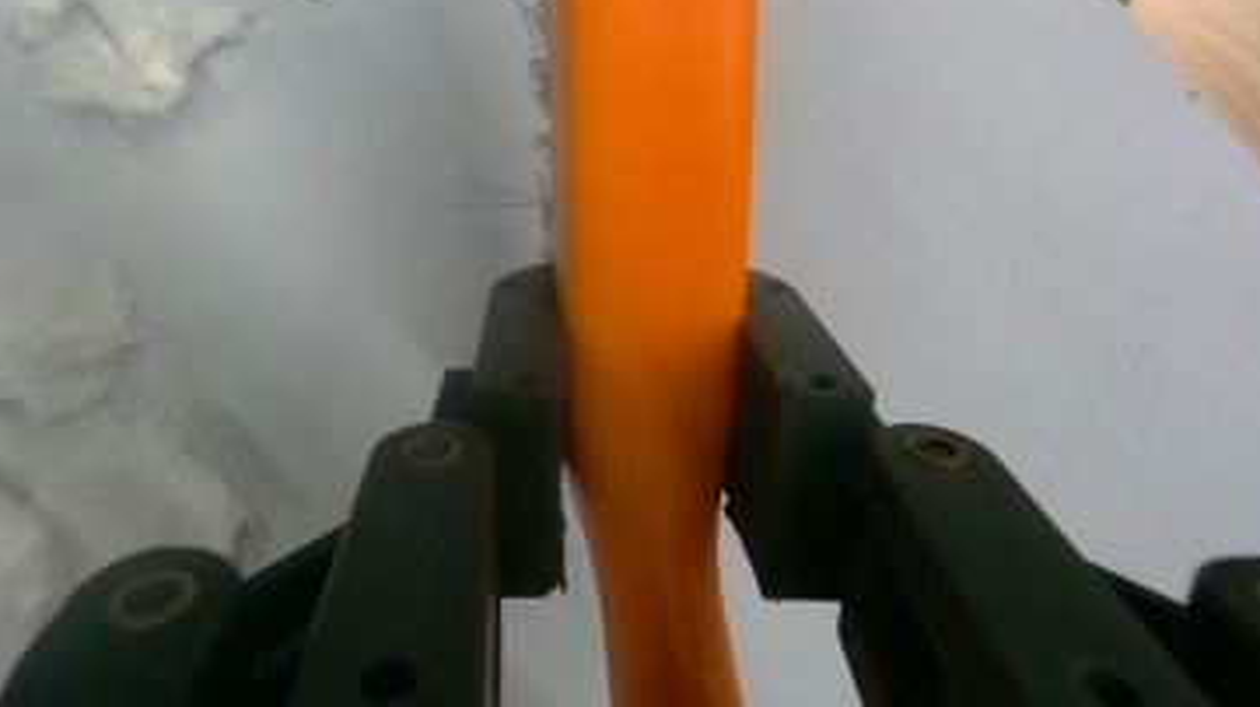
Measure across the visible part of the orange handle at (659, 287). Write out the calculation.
Real size ≈ 2.1 cm
Edges: (561, 287), (743, 287)
Apparent size = 743 − 561 = 182 px
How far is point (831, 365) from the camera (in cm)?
8.0
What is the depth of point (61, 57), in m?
0.18
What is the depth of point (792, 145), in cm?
20.8
